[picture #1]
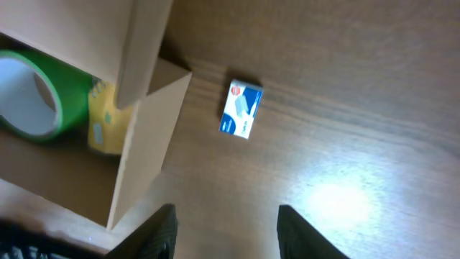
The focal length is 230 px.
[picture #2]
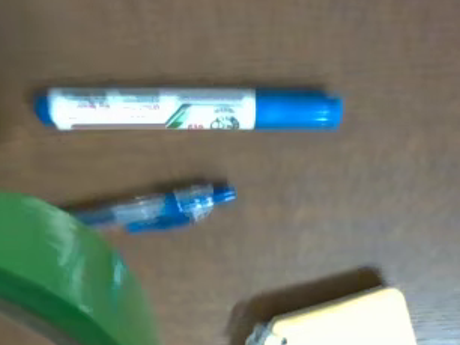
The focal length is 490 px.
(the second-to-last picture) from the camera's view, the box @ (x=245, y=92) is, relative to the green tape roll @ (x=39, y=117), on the right.
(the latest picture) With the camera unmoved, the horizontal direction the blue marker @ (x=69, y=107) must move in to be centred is right.
